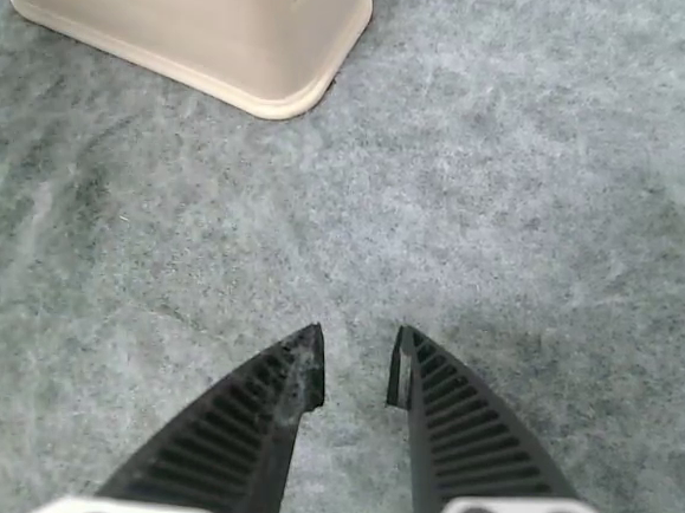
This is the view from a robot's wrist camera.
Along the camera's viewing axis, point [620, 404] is 15.1 cm out.
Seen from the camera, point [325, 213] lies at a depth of 18.2 cm.
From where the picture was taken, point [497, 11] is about 20.6 cm away.
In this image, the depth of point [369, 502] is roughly 14.8 cm.
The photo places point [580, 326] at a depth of 16.0 cm.
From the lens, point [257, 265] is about 17.7 cm away.
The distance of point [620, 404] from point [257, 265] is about 11.8 cm.
